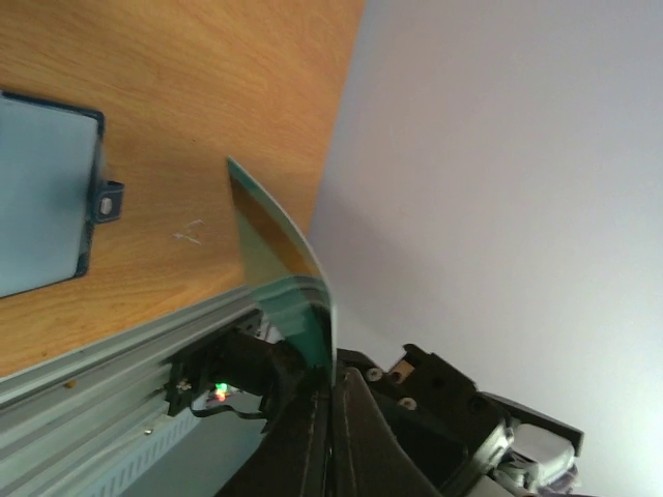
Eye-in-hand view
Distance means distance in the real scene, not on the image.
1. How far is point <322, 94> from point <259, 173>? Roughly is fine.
0.20 metres.
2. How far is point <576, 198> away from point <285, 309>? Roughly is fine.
0.68 metres.
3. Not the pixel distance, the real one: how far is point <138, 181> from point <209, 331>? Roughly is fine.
0.22 metres.
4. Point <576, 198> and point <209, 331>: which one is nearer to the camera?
Point <209, 331>.
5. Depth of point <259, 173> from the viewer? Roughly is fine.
0.47 metres.
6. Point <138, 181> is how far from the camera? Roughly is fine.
0.28 metres.
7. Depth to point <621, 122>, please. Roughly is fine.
0.62 metres.
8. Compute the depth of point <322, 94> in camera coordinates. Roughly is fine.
0.60 metres.
